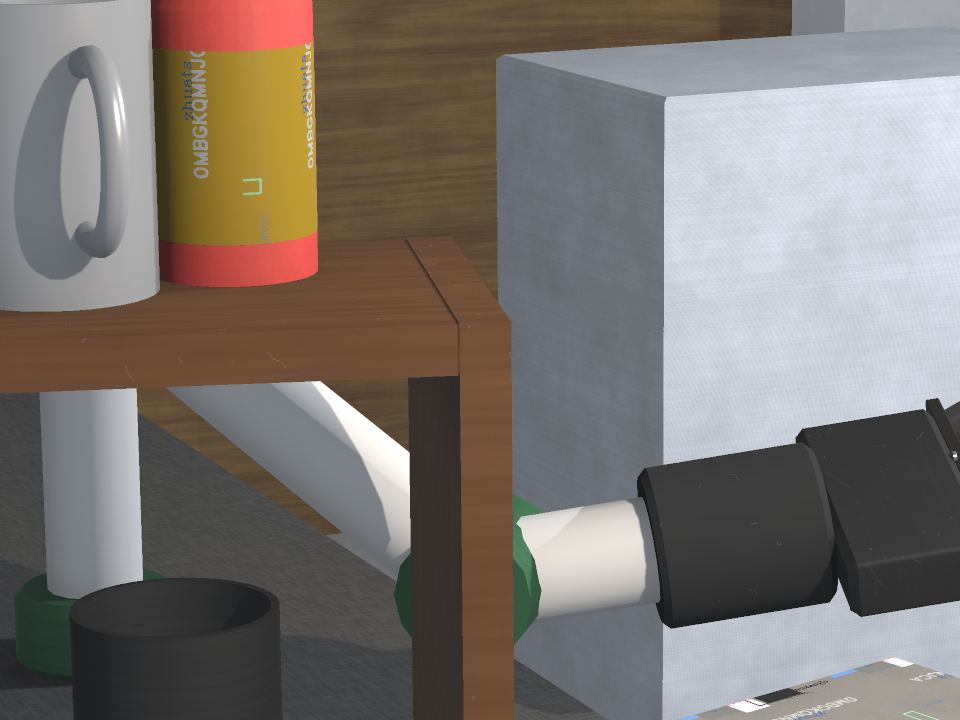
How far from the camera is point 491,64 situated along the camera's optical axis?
4.423 metres

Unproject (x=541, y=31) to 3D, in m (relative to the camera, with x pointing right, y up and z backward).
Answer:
(0.086, 0.459, -4.442)

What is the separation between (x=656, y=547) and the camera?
4.150ft

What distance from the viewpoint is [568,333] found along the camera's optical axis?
94.47 inches

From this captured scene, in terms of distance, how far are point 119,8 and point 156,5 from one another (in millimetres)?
41

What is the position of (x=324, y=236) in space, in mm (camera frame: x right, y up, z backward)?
(-214, 170, -4378)

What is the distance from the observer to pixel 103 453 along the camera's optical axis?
4.632 feet

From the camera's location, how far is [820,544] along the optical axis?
1265 millimetres

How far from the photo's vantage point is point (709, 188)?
2248 mm

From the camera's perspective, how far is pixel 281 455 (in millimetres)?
1307

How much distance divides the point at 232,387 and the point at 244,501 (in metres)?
0.413

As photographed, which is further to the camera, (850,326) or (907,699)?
(850,326)

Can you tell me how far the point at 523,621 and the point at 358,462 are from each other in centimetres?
9.8

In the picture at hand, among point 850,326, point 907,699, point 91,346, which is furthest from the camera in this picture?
point 850,326

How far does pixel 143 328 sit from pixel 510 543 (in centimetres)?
14.4

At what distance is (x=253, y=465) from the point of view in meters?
4.405

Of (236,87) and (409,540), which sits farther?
(409,540)

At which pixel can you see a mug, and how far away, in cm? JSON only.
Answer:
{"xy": [77, 155], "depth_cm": 108.1}
